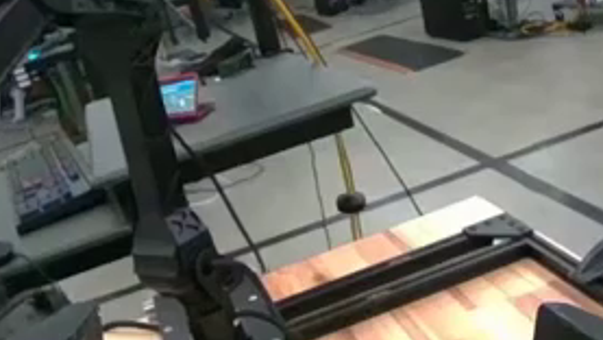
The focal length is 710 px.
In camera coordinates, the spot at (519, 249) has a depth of 82 centimeters.
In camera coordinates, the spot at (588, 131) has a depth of 324 centimeters.
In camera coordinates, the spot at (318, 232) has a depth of 293 centimeters.
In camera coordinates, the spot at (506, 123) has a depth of 359 centimeters.
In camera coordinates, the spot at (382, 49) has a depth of 555 centimeters.
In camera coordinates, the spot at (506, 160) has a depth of 318 centimeters.
